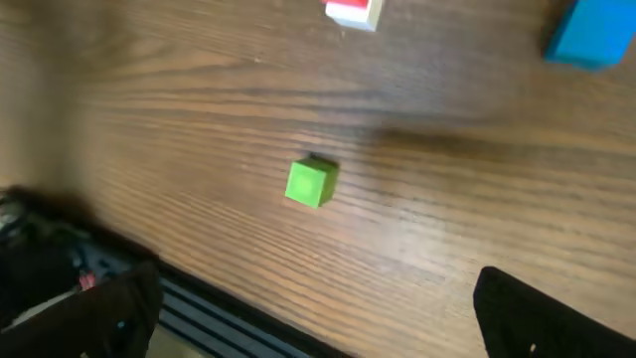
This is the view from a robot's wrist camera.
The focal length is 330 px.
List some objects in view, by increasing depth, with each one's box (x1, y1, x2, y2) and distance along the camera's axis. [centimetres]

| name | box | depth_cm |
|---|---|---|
| blue block | [546, 0, 636, 71] | 14.9 |
| green cube | [285, 157, 339, 208] | 22.0 |

